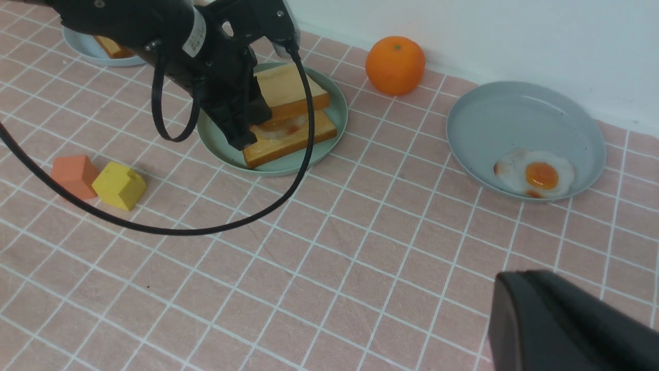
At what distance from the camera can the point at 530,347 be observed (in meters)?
0.08

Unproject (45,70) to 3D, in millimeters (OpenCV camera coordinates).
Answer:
(-409, -171, 651)

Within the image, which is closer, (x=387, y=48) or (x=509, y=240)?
(x=509, y=240)

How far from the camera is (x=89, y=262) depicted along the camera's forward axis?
485mm

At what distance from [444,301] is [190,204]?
29.4cm

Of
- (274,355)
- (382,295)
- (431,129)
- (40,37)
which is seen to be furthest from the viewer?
(40,37)

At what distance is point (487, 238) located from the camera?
1.654ft

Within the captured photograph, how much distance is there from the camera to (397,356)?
43.3 cm

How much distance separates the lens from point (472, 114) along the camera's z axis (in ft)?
1.98

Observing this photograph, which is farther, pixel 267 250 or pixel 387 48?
pixel 387 48

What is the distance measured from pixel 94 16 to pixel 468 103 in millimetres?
443

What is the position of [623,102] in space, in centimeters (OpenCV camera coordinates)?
(35.4, -11.4, 58.6)

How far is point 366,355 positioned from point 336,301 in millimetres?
59

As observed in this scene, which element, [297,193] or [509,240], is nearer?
[509,240]

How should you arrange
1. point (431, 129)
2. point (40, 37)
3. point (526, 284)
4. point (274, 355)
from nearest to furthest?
point (526, 284)
point (274, 355)
point (431, 129)
point (40, 37)

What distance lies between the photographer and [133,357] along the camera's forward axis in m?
0.43

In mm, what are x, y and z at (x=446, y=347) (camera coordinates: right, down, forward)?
(100, 144, 438)

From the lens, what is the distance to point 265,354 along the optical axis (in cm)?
43.3

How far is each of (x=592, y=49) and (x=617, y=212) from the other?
193 millimetres

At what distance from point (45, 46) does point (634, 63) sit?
0.78 metres

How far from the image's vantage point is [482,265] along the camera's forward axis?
48.5cm

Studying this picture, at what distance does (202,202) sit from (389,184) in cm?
21.6

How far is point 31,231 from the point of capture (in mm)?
505
